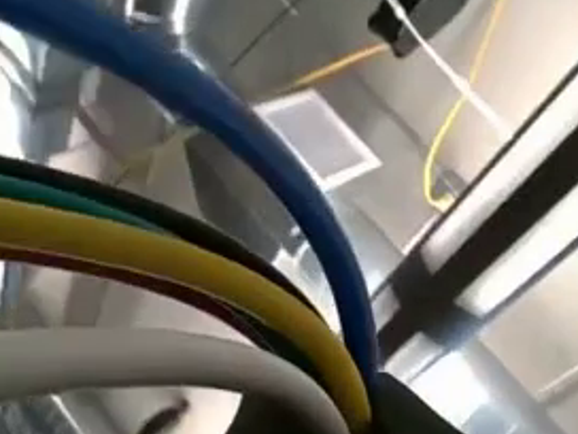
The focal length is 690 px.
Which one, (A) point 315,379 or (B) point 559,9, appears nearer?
(A) point 315,379

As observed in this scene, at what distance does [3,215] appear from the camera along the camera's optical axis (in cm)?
6.9

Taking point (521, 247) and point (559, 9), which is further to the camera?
point (559, 9)

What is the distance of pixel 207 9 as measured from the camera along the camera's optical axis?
2369 millimetres

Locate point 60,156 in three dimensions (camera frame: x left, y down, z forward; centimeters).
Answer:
(118.8, -31.0, 358.4)

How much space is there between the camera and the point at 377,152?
7.424 ft

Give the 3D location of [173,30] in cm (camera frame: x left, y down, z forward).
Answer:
(37.8, -59.8, 229.2)

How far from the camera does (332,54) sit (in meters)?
2.24

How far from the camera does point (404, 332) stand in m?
1.42

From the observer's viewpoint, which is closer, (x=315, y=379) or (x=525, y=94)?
(x=315, y=379)

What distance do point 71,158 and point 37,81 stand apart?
592mm

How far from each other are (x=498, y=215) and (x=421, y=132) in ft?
3.22

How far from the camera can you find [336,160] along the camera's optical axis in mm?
2022

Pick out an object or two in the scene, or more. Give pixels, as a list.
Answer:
- cables [13, 215]

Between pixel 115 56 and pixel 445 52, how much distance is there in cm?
206.5

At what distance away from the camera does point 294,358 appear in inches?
3.51

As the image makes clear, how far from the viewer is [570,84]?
111.1cm

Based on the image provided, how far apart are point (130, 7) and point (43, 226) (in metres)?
2.39
